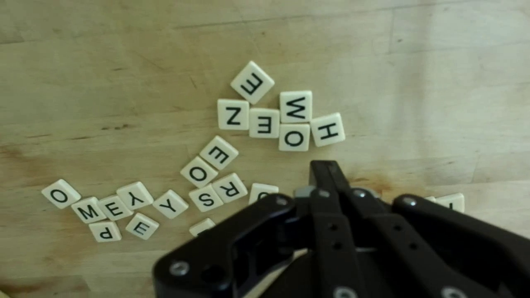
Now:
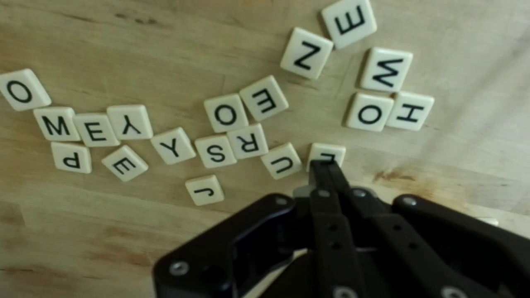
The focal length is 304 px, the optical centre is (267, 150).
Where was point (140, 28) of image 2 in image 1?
[119, 132]
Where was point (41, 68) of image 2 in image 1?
[68, 176]
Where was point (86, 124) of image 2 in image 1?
[106, 205]
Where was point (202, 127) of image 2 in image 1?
[186, 185]
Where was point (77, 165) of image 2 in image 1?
[110, 236]
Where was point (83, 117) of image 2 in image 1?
[103, 201]
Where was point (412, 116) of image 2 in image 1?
[331, 132]
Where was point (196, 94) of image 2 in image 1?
[172, 163]
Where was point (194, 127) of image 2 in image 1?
[181, 186]
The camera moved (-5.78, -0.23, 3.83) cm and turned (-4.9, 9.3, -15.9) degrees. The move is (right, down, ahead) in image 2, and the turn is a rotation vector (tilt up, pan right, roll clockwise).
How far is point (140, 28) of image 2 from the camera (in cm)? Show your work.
Match in image 1: (119, 132)
Lens distortion: small
Corrected for the turn = (119, 132) rotated by (4.9, -9.3, 15.9) degrees = (66, 51)
Shift in x = 66 - 140 = -74 px
Pixels from centre = 66 - 267 = -201 px
Depth = (focal length * move right - pixels from centre * move ahead) / shift = (304 * (-5.78) - (-201) * 3.83) / (-74) = (-1757.12 - (-769.83)) / (-74) = -987.29 / (-74) = 13.3 cm
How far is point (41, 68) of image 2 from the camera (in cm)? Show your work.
Match in image 1: (68, 176)
Lens distortion: small
Corrected for the turn = (68, 176) rotated by (4.9, -9.3, 15.9) degrees = (-8, 81)
Shift in x = -8 - 41 = -49 px
Pixels from centre = -8 - 267 = -275 px
Depth = (focal length * move right - pixels from centre * move ahead) / shift = (304 * (-5.78) - (-275) * 3.83) / (-49) = (-1757.12 - (-1053.25)) / (-49) = -703.87 / (-49) = 14.4 cm
